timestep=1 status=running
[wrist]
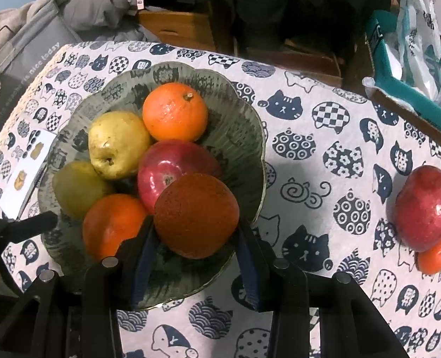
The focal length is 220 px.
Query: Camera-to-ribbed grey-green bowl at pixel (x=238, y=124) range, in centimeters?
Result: 20.3 cm
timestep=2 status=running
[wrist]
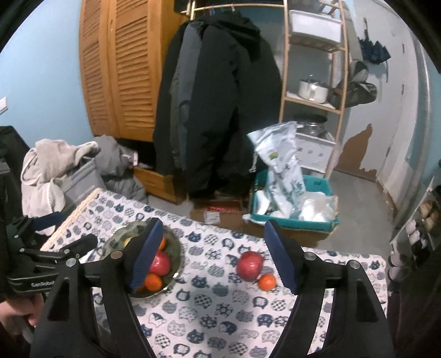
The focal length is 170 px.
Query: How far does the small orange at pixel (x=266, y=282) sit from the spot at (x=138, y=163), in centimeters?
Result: 103.5 cm
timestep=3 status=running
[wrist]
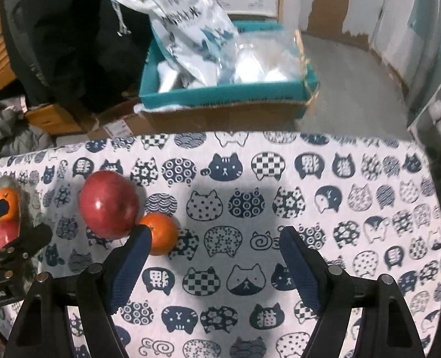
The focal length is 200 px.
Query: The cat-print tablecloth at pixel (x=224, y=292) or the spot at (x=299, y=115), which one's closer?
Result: the cat-print tablecloth at pixel (x=224, y=292)
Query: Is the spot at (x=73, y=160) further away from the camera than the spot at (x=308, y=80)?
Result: no
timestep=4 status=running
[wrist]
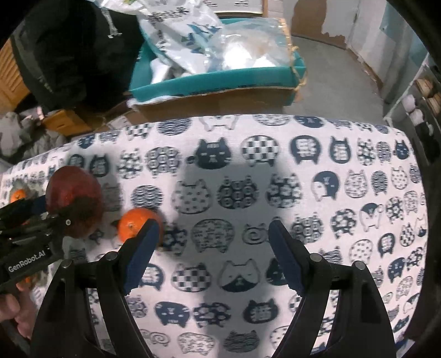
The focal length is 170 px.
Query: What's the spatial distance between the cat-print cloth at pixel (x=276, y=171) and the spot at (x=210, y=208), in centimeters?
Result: 8.0 cm
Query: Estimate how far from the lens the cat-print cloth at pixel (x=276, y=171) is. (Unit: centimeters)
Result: 17.5 cm
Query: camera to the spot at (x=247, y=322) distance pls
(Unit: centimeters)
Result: 13.4 cm
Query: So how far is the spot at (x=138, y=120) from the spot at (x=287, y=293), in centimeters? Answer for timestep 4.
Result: 61.9 cm
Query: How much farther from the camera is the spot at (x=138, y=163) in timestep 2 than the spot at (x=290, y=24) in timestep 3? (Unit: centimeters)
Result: 37.3 cm
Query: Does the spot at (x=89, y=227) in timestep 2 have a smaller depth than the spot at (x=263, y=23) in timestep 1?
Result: no
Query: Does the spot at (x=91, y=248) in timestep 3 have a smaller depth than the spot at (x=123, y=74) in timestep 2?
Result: yes
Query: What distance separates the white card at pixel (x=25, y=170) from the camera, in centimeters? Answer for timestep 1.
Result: 24.2 cm
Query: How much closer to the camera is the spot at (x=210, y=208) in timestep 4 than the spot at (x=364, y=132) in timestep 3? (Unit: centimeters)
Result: 53.9 cm
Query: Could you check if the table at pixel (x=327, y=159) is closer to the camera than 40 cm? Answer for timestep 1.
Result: yes
